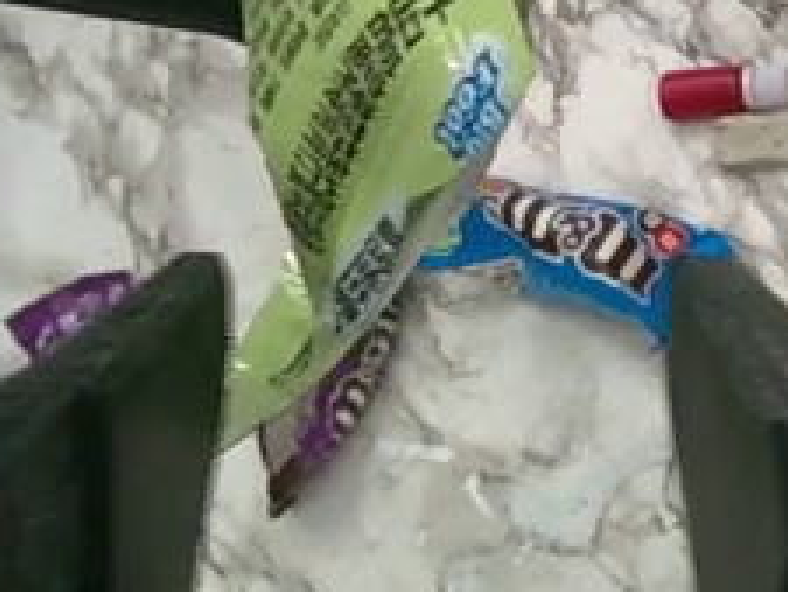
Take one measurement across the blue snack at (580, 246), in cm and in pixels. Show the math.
Actual span ≈ 3.9 cm
Opposite edges: (564, 301), (595, 200)
Apparent span = √((595 − 564)² + (301 − 200)²) = 106 px
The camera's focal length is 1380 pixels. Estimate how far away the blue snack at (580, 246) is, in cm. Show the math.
Distance from the camera = focal length × actual span / apparent span = 1380 × 3.9 / 106 = 50.8 cm
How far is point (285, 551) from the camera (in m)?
0.533
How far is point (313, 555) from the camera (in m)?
0.527
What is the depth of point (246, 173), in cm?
64.9
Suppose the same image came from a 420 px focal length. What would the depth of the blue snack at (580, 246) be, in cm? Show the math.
Distance from the camera = focal length × actual span / apparent span = 420 × 3.9 / 106 = 15.5 cm
